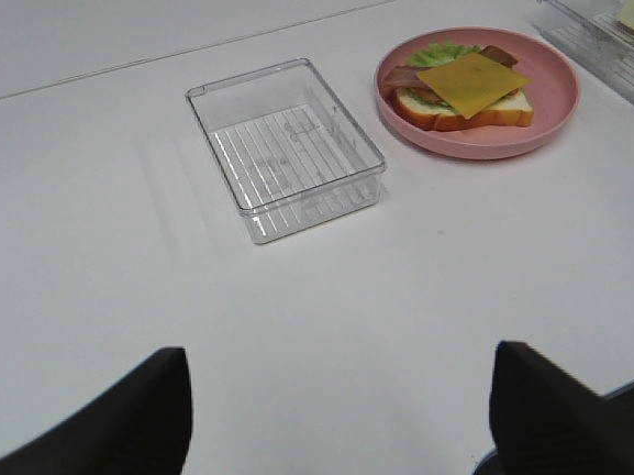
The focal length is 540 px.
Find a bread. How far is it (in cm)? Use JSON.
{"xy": [512, 110], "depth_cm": 54.5}
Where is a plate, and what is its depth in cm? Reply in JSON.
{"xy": [552, 92], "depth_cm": 57.6}
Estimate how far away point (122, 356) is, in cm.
40.5
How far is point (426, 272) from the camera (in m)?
0.447
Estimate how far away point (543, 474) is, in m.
0.096
